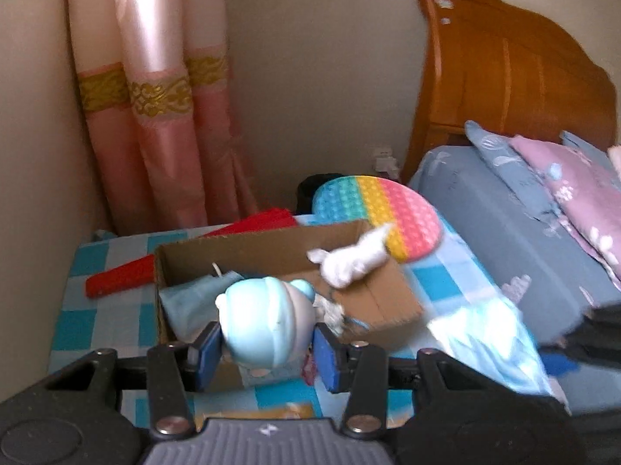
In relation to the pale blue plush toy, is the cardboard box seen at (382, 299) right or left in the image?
right

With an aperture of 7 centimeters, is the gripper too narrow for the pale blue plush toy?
no

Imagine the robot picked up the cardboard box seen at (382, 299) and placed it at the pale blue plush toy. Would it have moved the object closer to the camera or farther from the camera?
closer

